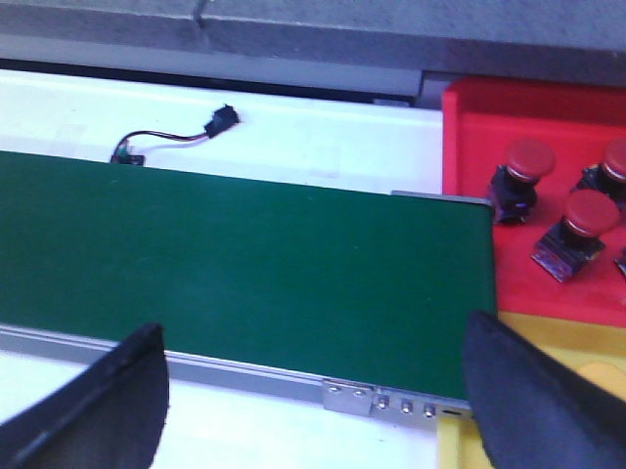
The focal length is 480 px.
The lateral shift required before the jaws line up with the yellow tray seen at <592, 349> is 210 mm to the right.
Right now, the red button seen at <592, 214> is 312 mm from the gripper tips.
Along the tool axis, the yellow tray sits beyond the tool tip by 217 mm.
